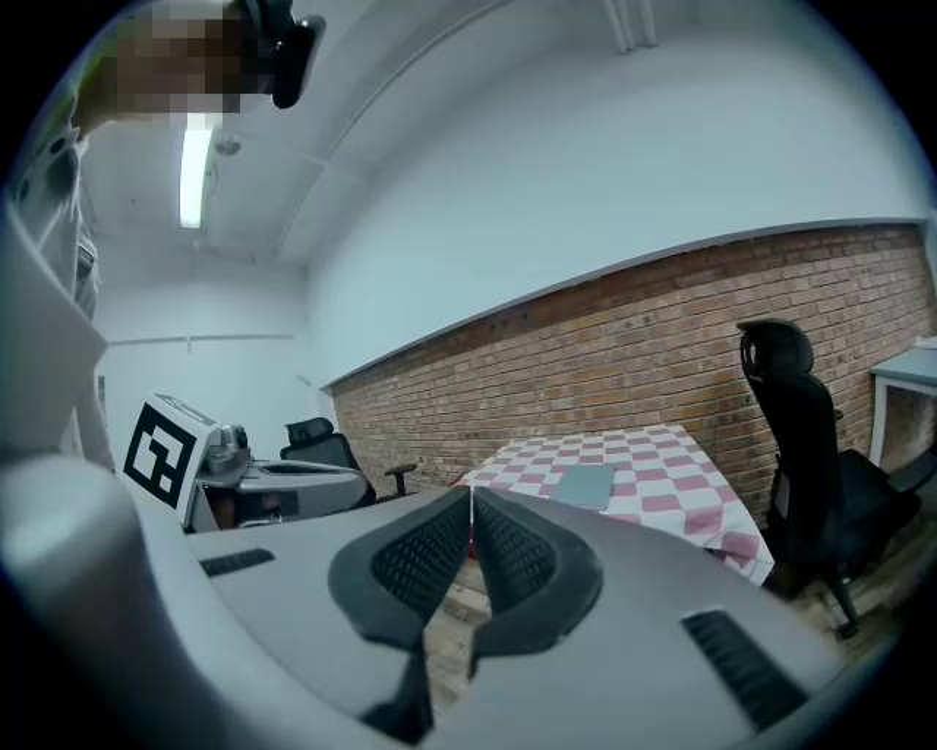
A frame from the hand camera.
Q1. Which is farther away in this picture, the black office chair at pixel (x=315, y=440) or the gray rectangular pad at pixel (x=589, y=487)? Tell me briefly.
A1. I think the black office chair.

